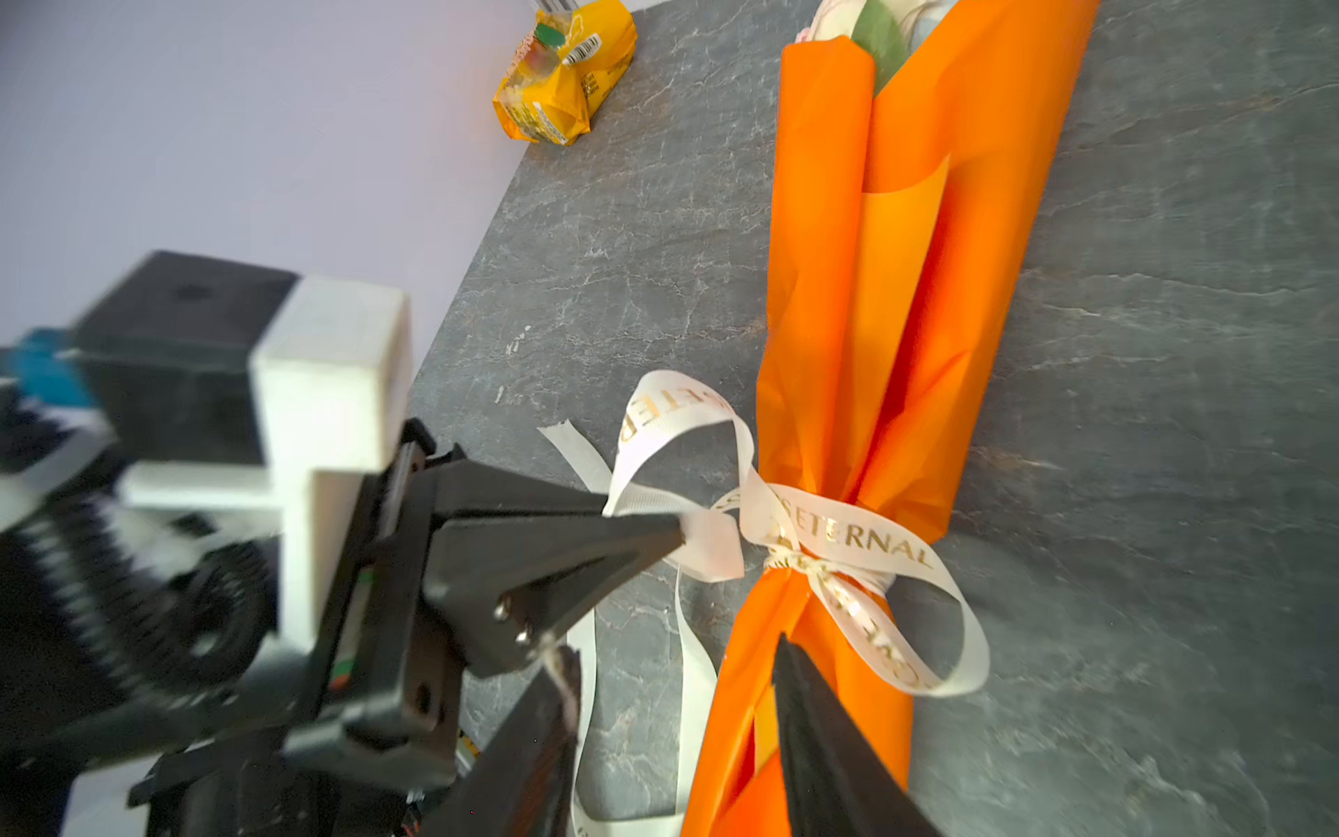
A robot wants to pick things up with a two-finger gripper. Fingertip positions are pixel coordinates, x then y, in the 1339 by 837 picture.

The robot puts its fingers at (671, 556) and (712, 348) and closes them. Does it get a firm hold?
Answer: Yes

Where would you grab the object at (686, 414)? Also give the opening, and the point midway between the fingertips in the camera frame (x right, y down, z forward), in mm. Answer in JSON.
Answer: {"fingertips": [[678, 553], [699, 350]], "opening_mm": 72, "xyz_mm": [5, 14, 174]}

